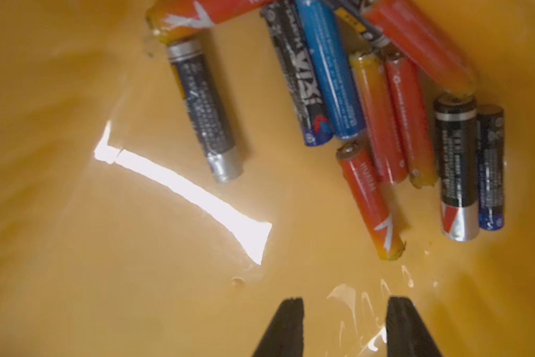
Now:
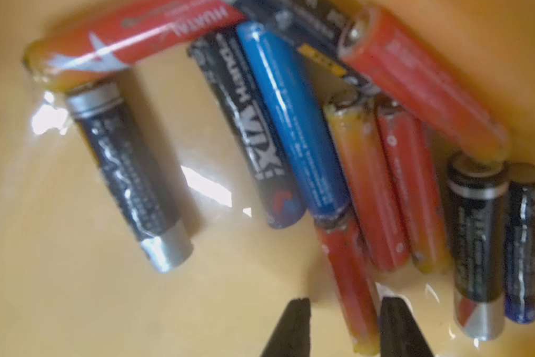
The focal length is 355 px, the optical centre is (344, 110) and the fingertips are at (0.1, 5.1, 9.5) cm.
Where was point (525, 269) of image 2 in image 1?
[493, 184]
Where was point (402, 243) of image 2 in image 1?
[403, 160]
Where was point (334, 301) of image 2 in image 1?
[353, 205]
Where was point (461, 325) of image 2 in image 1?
[445, 231]
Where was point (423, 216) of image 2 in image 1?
[417, 139]
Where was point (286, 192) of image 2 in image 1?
[323, 116]
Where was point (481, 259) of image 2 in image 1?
[459, 170]
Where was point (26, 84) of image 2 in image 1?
[141, 38]
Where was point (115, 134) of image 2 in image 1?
[197, 75]
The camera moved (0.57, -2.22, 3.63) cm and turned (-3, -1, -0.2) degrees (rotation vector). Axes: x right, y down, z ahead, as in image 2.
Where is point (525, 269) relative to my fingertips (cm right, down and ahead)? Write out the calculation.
Match in image 1: (493, 184)
Lens distortion: small
Without the rotation = (493, 184) rotated by (3, 1, 0.2) degrees = (499, 166)
Disparity in y = 166 - 269 = -103 px
Pixels from centre = 166 - 110 = 56 px
Depth = (focal length * move down - pixels from centre * move ahead) / disparity = (355 * (-2.22) - 56 * 3.63) / (-103) = (-788.1 - 203.28) / (-103) = -991.38 / (-103) = 9.6 cm
Right of the camera ≈ 4.9 cm
Down from the camera ≈ 4.0 cm
Offset = (right, down, depth) - fingertips = (4.9, 4.0, 9.6) - (0.1, 5.1, 9.5) = (4.8, -1.1, 0.1) cm
Would closing now pinch that exact spot? maybe
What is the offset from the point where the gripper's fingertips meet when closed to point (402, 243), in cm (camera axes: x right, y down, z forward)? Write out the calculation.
Match in image 1: (403, 160)
Lens distortion: small
Without the rotation = (403, 160) rotated by (3, 1, 0.2) degrees = (409, 142)
Disparity in y = 142 - 243 = -101 px
Pixels from centre = 142 - 110 = 32 px
Depth = (focal length * move down - pixels from centre * move ahead) / disparity = (355 * (-2.22) - 32 * 3.63) / (-101) = (-788.1 - 116.16) / (-101) = -904.26 / (-101) = 9.0 cm
Right of the camera ≈ 1.5 cm
Down from the camera ≈ 3.1 cm
Offset = (right, down, depth) - fingertips = (1.5, 3.1, 9.0) - (0.1, 5.1, 9.5) = (1.4, -2.0, -0.5) cm
Would closing now pinch that exact spot? no
